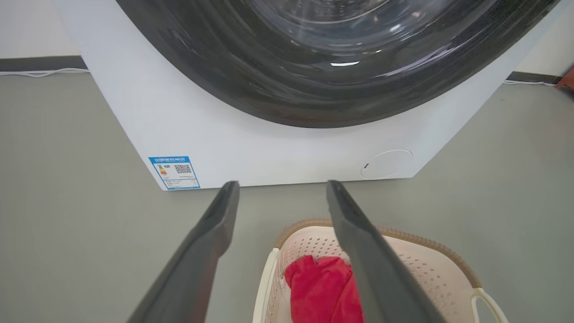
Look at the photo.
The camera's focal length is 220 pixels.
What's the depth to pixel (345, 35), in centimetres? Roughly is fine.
28 cm
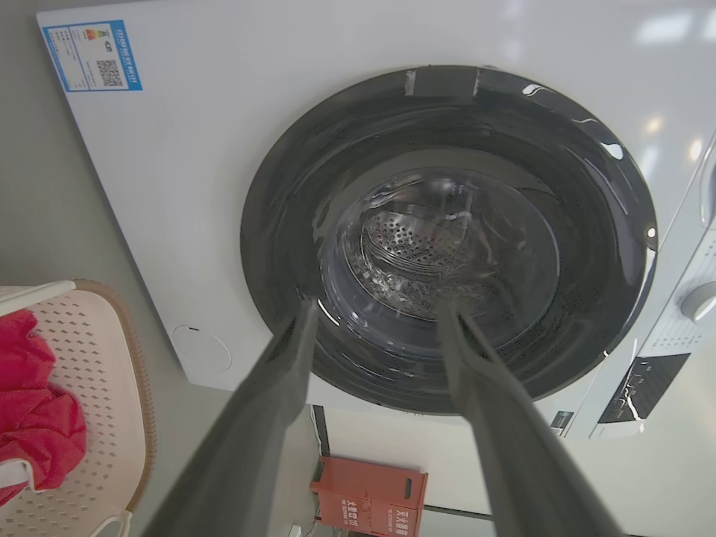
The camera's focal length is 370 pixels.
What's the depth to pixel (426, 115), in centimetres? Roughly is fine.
36 cm
